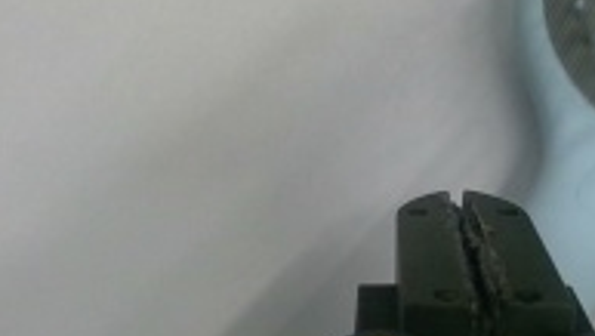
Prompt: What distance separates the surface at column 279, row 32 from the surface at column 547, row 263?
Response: Around 95 mm

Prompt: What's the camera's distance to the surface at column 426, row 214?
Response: Around 98 mm

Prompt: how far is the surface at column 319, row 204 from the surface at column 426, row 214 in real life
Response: Around 48 mm

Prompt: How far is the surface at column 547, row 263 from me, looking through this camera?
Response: Around 81 mm

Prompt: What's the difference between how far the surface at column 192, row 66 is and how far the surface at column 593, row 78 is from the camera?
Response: Around 43 mm

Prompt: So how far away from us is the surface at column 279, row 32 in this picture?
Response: Around 158 mm

